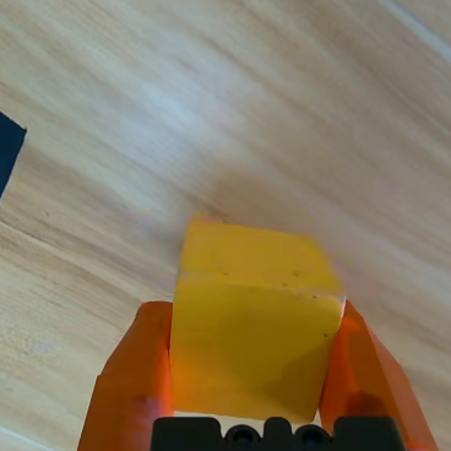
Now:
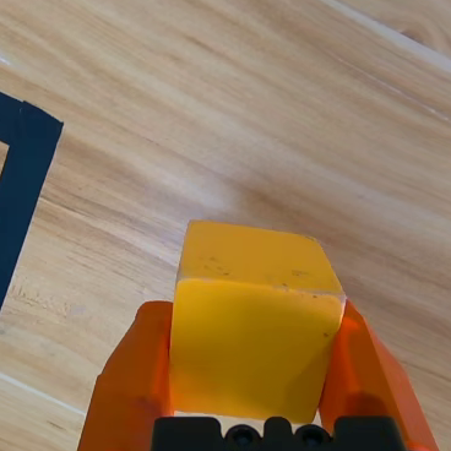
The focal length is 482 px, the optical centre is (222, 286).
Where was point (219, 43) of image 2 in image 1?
[247, 52]
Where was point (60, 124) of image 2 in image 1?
[22, 131]
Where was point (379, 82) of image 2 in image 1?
[443, 130]
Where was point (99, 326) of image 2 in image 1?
[67, 366]
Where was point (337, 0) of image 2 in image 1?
[412, 16]
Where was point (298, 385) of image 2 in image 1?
moved
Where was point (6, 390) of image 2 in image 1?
out of view
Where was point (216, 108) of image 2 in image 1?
[232, 136]
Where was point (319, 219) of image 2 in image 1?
[340, 279]
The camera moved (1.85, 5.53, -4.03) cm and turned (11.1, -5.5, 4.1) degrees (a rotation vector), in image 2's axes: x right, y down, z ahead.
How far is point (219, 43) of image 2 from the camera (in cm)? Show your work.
In image 1: (247, 52)
Lens distortion: small
Corrected for the turn = (247, 52) rotated by (-11.1, 5.5, -4.1) degrees = (278, 155)
Parallax in y = 155 - 43 = 112 px
Pixels from centre = 155 - 286 = -131 px
Depth = (focal length * move down - pixels from centre * move ahead) / parallax = (482 * 5.53 - (-131) * (-4.03)) / 112 = (2665.46 - 527.93) / 112 = 2137.53 / 112 = 19.1 cm
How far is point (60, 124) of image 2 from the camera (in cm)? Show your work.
In image 1: (22, 131)
Lens distortion: small
Corrected for the turn = (22, 131) rotated by (-11.1, 5.5, -4.1) degrees = (74, 244)
Parallax in y = 244 - 124 = 120 px
Pixels from centre = 244 - 286 = -42 px
Depth = (focal length * move down - pixels from centre * move ahead) / parallax = (482 * 5.53 - (-42) * (-4.03)) / 120 = (2665.46 - 169.26) / 120 = 2496.2 / 120 = 20.8 cm
